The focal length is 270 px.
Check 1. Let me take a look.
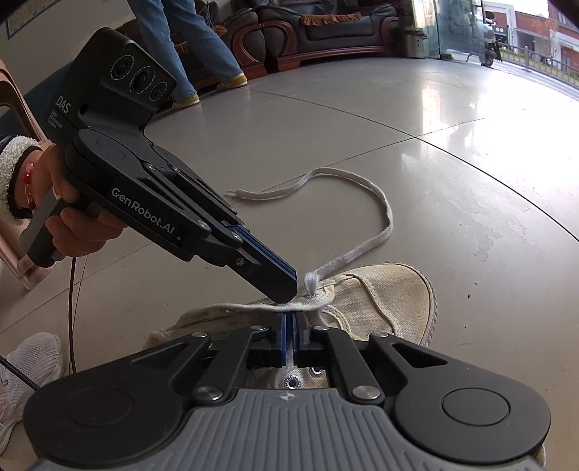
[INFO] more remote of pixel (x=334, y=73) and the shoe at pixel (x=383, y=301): pixel (x=334, y=73)
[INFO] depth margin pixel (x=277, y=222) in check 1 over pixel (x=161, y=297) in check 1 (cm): 5.3
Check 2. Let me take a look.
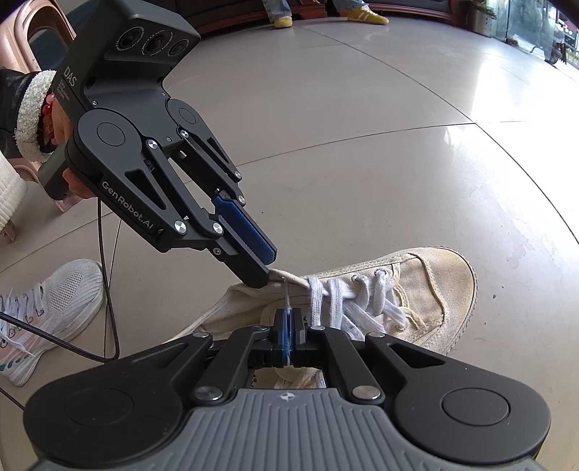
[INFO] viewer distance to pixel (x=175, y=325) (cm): 26.0
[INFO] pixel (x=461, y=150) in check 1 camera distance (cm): 37.6
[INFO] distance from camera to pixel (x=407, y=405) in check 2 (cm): 5.2
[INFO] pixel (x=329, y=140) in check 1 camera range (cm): 46.6
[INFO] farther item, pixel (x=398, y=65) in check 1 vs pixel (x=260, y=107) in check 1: pixel (x=398, y=65) in check 1
